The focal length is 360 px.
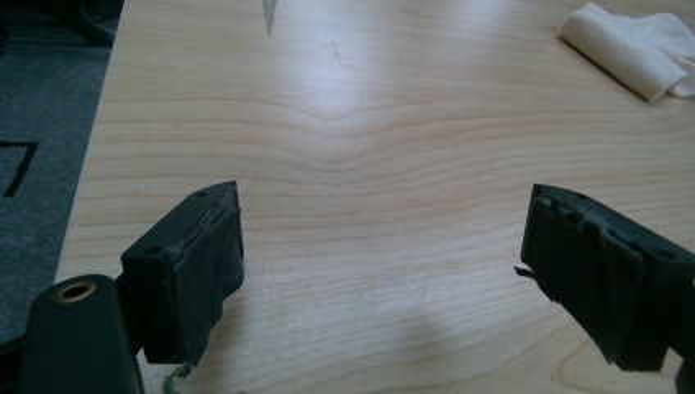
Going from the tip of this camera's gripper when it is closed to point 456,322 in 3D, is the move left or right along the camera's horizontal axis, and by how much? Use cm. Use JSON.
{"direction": "right", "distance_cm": 2.6}

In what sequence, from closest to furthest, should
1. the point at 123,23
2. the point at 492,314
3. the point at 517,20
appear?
1. the point at 492,314
2. the point at 123,23
3. the point at 517,20

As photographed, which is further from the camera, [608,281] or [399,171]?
[399,171]

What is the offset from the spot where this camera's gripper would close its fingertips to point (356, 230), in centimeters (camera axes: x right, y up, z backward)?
(-0.6, -0.5, -1.5)

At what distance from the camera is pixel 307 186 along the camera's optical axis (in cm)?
13.5

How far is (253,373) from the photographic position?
95 mm

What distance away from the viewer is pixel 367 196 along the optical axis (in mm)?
139

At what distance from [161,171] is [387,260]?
3.37 inches

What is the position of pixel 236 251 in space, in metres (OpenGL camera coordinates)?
(-0.028, -0.014, -0.088)

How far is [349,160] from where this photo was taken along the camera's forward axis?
0.15 meters

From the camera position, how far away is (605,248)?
0.07 meters

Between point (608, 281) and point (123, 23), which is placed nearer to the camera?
point (608, 281)

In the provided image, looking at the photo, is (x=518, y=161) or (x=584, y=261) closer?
(x=584, y=261)

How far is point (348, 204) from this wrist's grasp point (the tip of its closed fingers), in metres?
0.02

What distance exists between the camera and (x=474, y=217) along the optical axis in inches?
5.68

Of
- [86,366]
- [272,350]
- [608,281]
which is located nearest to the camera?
[86,366]

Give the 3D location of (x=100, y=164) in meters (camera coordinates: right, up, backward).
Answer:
(-0.085, 0.011, -0.122)

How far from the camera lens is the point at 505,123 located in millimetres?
187

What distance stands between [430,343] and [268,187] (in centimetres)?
7.7

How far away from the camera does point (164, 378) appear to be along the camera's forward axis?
84 millimetres

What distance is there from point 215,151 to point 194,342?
0.271 ft

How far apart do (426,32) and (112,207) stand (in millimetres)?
202

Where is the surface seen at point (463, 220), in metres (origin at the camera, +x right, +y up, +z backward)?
(0.046, -0.009, -0.142)

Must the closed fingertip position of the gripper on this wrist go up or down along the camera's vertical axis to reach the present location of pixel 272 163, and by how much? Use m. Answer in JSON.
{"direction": "up", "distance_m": 0.021}

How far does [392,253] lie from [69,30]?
1440 mm

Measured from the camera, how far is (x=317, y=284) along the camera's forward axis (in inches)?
4.47

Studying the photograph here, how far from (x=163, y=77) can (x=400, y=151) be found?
0.354 ft
